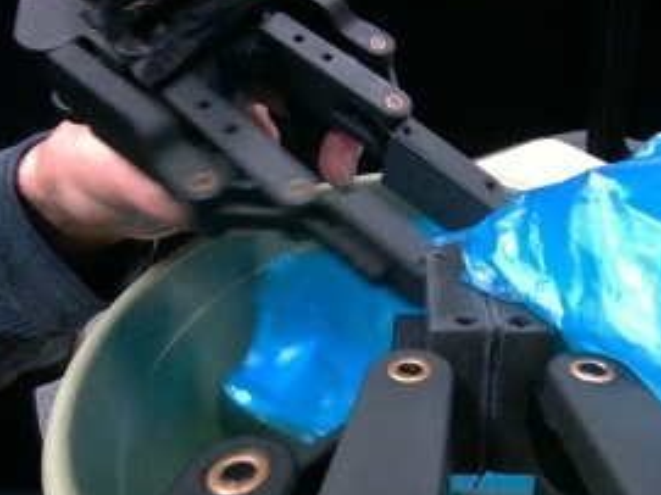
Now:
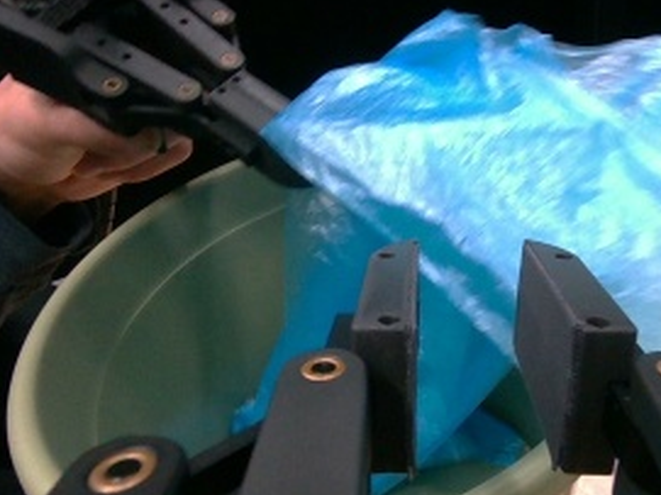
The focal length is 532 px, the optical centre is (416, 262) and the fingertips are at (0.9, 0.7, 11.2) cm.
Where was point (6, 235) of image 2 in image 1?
[57, 285]
